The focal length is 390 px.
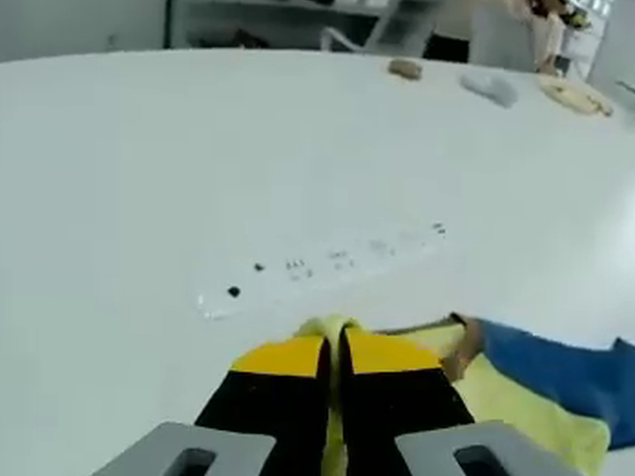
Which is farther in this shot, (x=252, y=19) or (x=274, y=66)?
(x=252, y=19)

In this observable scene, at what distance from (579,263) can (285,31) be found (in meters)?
2.310

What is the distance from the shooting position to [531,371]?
267mm

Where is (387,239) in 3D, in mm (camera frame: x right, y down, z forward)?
(68, 3, 376)

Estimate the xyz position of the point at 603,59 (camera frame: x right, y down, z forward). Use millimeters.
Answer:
(3636, -2063, 3510)

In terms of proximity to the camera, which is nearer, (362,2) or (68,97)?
(68,97)

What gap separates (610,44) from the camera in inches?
132.35

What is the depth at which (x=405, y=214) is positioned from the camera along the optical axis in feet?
1.355

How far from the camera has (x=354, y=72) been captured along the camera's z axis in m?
0.748

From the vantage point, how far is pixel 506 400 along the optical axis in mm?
246

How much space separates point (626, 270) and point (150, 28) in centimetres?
245.9

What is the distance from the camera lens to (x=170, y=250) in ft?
1.023

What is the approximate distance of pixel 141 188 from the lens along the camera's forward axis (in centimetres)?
36.0

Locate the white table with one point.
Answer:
(73,234)

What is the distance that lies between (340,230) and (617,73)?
514.2 cm

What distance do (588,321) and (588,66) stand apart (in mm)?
4931

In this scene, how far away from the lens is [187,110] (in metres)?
0.495

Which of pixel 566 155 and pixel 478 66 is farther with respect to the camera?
pixel 478 66
